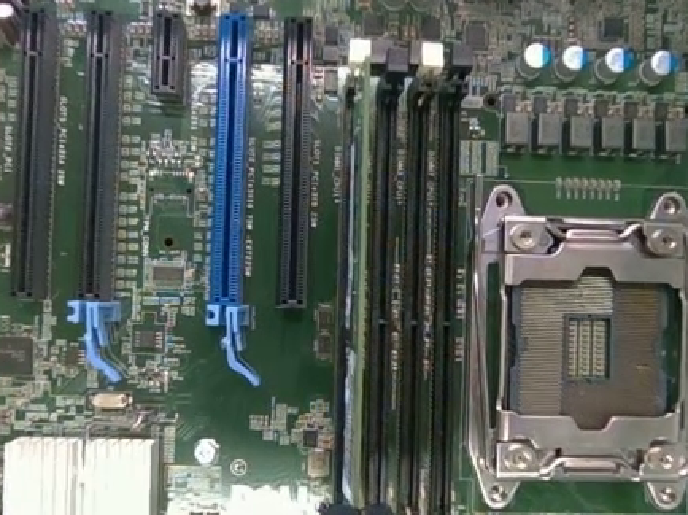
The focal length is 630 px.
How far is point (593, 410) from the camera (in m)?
0.20
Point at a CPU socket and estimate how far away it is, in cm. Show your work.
Location: (591, 372)
Endpoints: (593, 480), (595, 219)
Size in the image = sqrt((595 - 593)^2 + (480 - 219)^2) = 261 px
Real size ≈ 8.4 cm
Depth = focal length * real size / size in the image = 630 * 8.4 / 261 = 20.3 cm
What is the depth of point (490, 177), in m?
0.21
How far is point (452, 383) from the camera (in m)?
0.20
